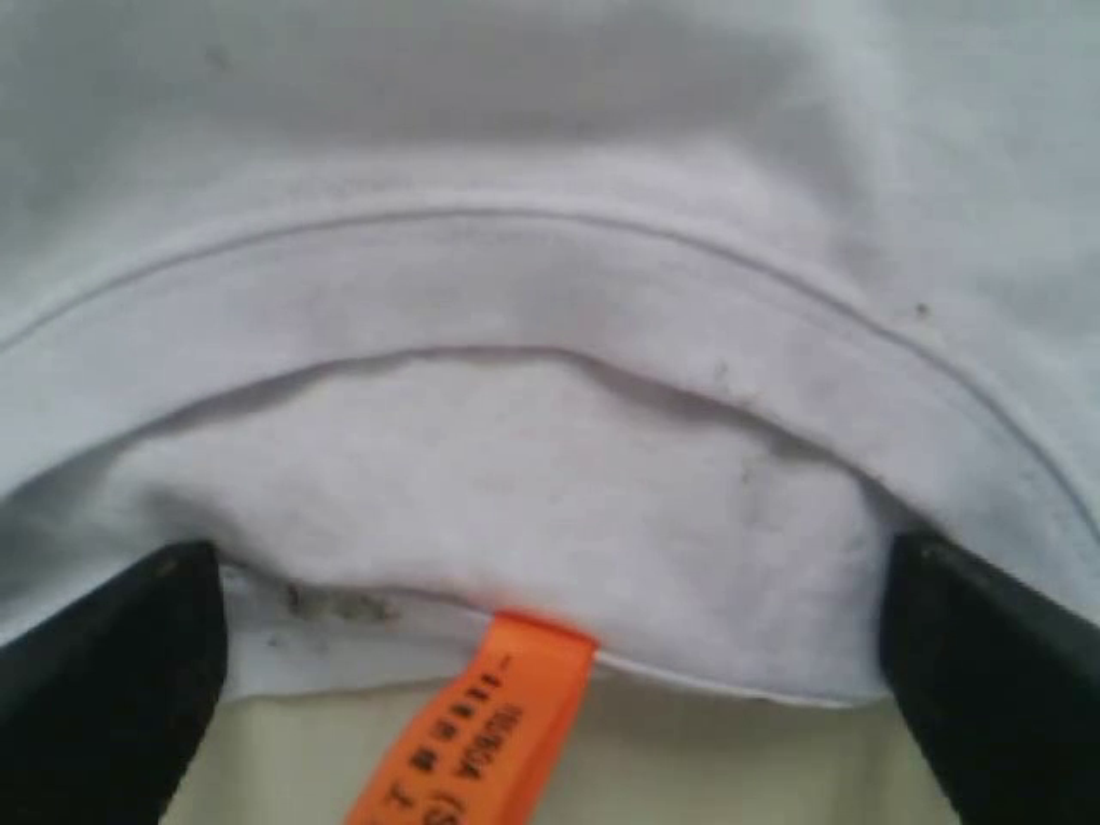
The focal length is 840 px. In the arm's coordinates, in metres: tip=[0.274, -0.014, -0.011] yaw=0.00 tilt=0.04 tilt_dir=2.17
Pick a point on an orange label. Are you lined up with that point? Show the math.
Orange label: pixel (464, 731)
Where the gripper would land: (558, 599)
Gap right in the image ≈ -0.009 m
Gap up in the image ≈ 0.005 m, after correcting for the viewing angle (in raw pixels, the point is below the landing spot)
Image right, in the arm's axes = (cos(yaw), sin(yaw)) = (cos(0.00), sin(0.00)) = (1.000, 0.000)
Image up, in the arm's axes = (-sin(yaw), cos(yaw)) = (0.000, 1.000)
Move = gap right · image right + gap up · image up = -0.009 · (1.000, 0.000) + 0.005 · (0.000, 1.000) = (-0.009, 0.005) m
Target = tip + move = (0.274, -0.014) + (-0.009, 0.005) = (0.265, -0.009) m
Distance to move = √((-0.009)² + 0.005²) = 0.010 m
Lined up (within 0.02 m)? 0.010 < 0.02, so yes
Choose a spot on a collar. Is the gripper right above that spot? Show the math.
Collar: pixel (516, 275)
Where the gripper would land: (558, 599)
Gap right in the image ≈ -0.005 m
Gap up in the image ≈ 0.046 m
Image right, in the arm's axes = (cos(yaw), sin(yaw)) = (cos(0.00), sin(0.00)) = (1.000, 0.000)
Image up, in the arm's axes = (-sin(yaw), cos(yaw)) = (0.000, 1.000)
Move = gap right · image right + gap up · image up = -0.005 · (1.000, 0.000) + 0.046 · (0.000, 1.000) = (-0.005, 0.046) m
Target = tip + move = (0.274, -0.014) + (-0.005, 0.046) = (0.269, 0.032) m
Distance to move = √((-0.005)² + 0.046²) = 0.046 m
Lined up (within 0.02 m)? 0.046 ≥ 0.02, so no
